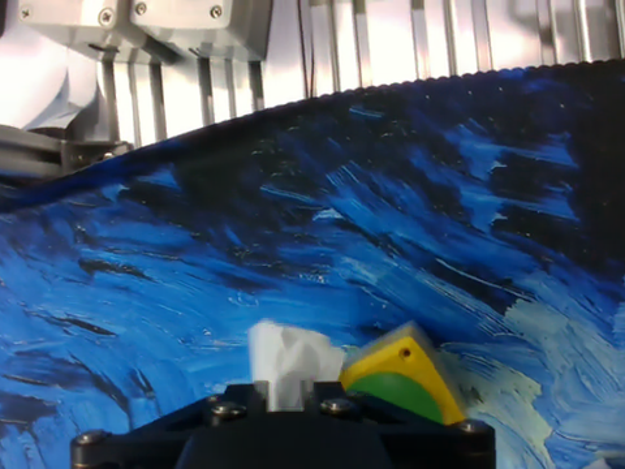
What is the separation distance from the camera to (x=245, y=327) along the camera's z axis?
1.391 ft

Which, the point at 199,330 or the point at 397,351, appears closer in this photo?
the point at 397,351

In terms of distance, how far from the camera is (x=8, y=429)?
0.47 m

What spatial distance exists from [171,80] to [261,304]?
0.597 feet

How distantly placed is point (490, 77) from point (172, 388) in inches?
12.31

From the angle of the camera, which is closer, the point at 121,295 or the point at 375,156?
the point at 375,156

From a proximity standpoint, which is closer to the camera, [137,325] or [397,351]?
[397,351]

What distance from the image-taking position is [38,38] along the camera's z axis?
0.46 metres

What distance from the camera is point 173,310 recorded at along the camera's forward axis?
0.44 m

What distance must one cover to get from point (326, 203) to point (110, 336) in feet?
0.64

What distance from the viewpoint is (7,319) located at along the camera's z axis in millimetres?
468

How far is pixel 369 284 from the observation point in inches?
15.92

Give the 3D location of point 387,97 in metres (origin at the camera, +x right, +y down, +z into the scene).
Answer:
(0.051, -0.093, 0.401)

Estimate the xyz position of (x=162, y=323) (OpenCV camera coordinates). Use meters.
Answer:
(-0.113, 0.067, 0.439)

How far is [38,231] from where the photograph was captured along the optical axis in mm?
462

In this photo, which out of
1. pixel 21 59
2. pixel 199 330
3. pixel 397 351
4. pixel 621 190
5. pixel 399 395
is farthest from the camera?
pixel 21 59

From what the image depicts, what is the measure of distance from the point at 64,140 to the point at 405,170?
0.25 m

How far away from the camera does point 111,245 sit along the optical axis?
0.45m

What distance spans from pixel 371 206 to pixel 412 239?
3.5 cm

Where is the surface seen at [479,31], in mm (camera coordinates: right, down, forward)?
(110, -134, 393)

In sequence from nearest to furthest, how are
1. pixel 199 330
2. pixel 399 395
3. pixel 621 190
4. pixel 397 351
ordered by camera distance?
pixel 399 395 → pixel 397 351 → pixel 621 190 → pixel 199 330

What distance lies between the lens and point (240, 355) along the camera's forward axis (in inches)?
16.73

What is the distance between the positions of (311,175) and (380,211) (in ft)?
0.18
